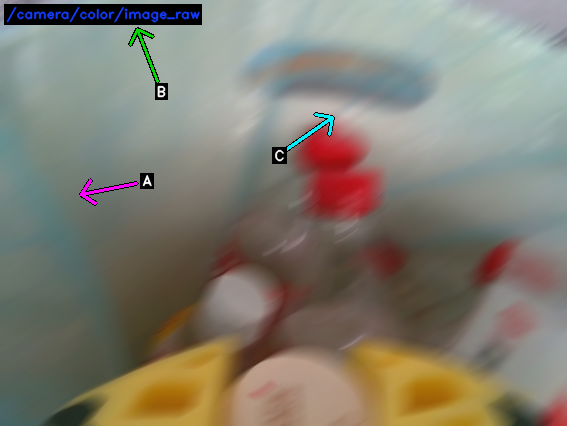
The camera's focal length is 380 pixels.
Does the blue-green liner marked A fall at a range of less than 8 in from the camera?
Yes
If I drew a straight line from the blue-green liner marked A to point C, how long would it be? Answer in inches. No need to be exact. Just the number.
5
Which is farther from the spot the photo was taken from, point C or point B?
point C
